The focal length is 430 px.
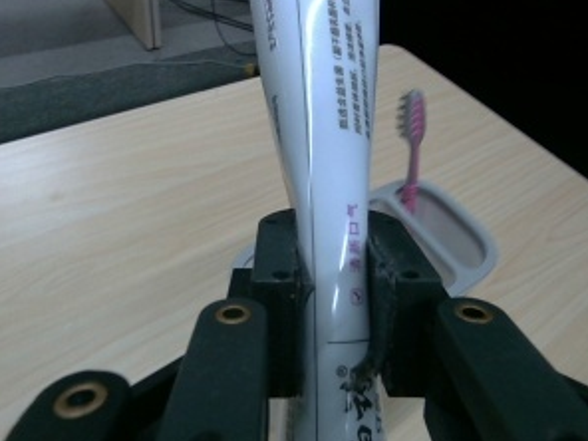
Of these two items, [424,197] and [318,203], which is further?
[424,197]

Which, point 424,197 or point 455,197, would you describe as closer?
point 424,197

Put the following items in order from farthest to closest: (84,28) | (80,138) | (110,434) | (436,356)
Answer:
(84,28), (80,138), (436,356), (110,434)

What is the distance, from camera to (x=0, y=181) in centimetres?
36.3

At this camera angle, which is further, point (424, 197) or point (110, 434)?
point (424, 197)

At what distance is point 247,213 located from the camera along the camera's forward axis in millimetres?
384

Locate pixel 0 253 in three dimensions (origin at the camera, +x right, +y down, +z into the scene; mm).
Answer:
(-220, 25, 321)

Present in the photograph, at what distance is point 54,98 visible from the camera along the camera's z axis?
138.5 cm

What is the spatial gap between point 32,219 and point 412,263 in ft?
1.151

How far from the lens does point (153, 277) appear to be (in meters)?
0.329

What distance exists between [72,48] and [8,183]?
4.831ft

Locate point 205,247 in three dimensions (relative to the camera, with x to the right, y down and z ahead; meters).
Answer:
(-0.072, 0.022, 0.354)

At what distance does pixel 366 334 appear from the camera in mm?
88

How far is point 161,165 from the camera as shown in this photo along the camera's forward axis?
1.326 feet

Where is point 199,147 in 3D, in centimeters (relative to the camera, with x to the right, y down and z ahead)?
(-9.4, -7.2, 42.8)

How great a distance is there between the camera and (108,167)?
0.392 m

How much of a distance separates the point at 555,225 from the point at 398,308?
0.435 metres

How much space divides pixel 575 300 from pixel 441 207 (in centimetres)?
20.7

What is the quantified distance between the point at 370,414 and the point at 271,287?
1.38 inches

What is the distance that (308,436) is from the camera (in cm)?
8.6

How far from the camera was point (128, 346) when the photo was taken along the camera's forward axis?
29.3 centimetres

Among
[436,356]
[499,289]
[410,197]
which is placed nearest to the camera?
[436,356]

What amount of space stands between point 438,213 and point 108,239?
250 mm
